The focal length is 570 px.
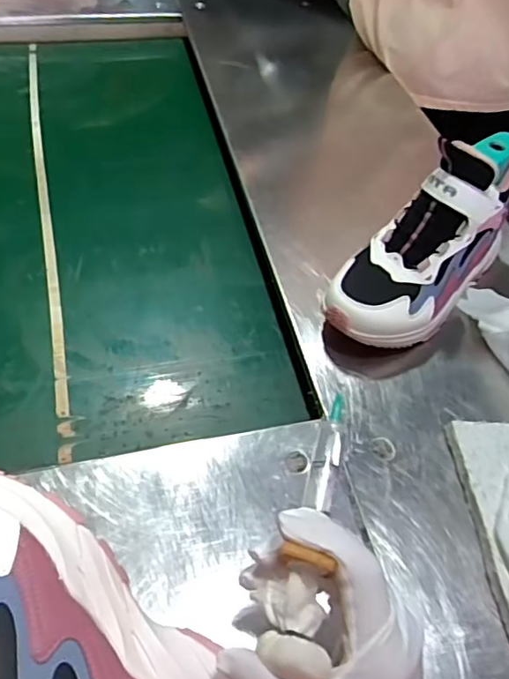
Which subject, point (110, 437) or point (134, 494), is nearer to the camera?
point (134, 494)

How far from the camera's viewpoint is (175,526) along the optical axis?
0.420 m

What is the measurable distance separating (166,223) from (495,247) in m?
0.362

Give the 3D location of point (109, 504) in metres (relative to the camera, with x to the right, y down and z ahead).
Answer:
(-0.106, 0.120, 0.426)

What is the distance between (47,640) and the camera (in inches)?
10.62

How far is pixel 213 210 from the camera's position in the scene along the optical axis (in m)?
0.682

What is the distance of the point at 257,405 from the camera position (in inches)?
20.87

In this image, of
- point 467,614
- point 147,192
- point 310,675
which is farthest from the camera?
point 147,192

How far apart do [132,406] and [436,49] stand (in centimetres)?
69.3

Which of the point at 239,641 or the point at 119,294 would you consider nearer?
the point at 239,641

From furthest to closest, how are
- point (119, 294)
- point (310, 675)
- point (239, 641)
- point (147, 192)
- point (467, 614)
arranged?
point (147, 192), point (119, 294), point (467, 614), point (239, 641), point (310, 675)

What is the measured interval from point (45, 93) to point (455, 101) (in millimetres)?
626

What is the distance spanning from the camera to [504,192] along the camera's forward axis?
1.714 ft

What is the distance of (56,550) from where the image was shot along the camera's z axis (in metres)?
0.295

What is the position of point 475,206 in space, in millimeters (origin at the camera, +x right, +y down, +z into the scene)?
(195, -118, 501)

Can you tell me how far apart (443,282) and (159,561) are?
339 millimetres

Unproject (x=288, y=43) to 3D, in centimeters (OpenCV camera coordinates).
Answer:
(7.5, -64.7, 120.7)

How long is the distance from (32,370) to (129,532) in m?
0.196

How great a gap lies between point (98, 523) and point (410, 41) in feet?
2.590

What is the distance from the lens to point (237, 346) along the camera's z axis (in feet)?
1.878

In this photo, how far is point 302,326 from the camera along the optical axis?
54.9 cm

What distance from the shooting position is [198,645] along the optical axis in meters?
0.304
